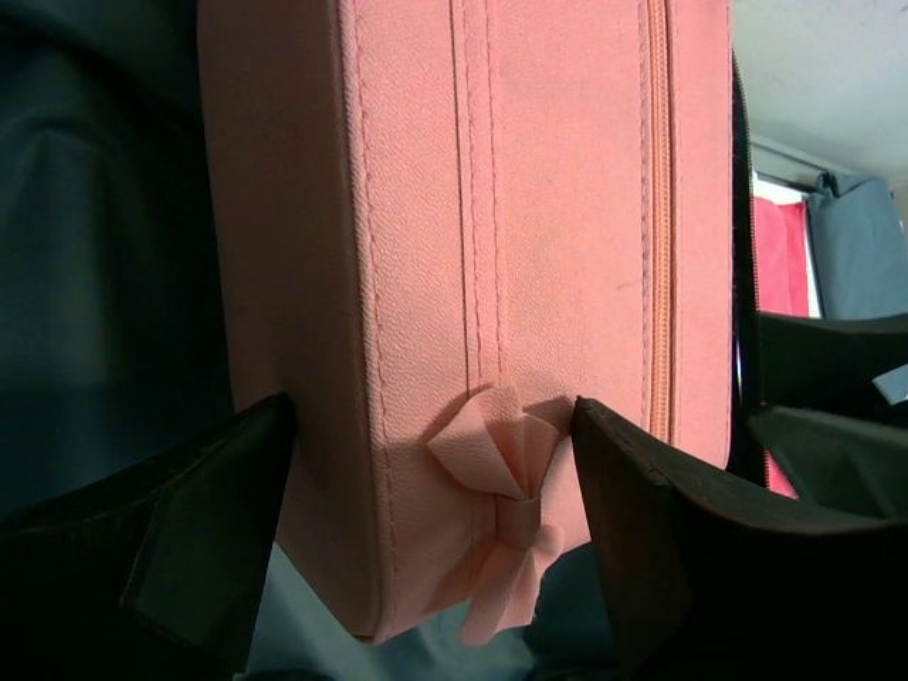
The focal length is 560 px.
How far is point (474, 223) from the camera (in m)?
0.128
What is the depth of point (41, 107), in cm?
17.5
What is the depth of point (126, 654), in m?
0.074
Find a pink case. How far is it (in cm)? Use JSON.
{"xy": [497, 213], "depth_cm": 13.1}
